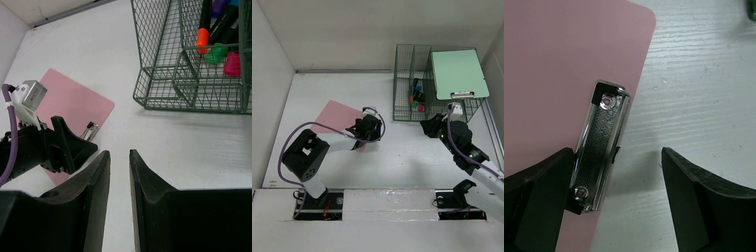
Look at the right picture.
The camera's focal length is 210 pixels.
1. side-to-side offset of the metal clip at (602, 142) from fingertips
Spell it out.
Left by one centimetre
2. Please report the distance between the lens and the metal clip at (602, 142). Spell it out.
Fifteen centimetres
